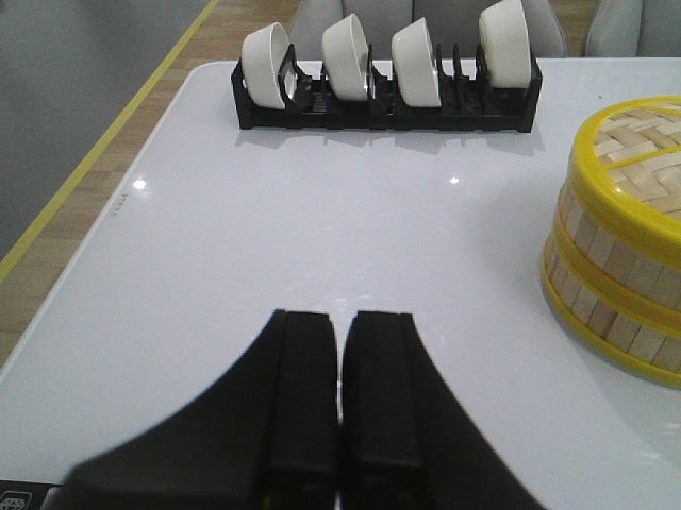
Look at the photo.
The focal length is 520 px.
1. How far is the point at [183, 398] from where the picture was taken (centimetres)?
43 cm
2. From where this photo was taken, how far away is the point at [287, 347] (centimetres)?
10 cm
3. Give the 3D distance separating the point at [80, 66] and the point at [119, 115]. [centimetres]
29 cm
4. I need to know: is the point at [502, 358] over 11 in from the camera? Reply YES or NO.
YES
